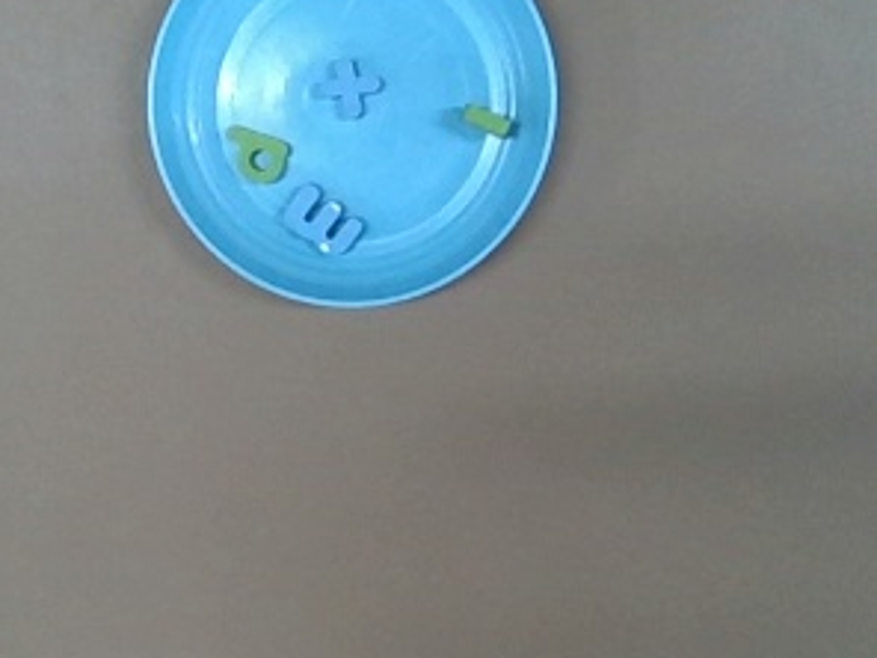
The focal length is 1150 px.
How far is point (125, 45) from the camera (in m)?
0.586
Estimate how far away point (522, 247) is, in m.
0.591
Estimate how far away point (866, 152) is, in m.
0.576
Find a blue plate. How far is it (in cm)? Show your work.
Position in the image: (354, 63)
Edges: (152, 100), (555, 100)
Apparent span = 555 − 152 = 403 px
True span ≈ 19.8 cm
Distance from the camera = focal length × true span ÷ apparent span = 1150 × 19.8 ÷ 403 = 56.5 cm
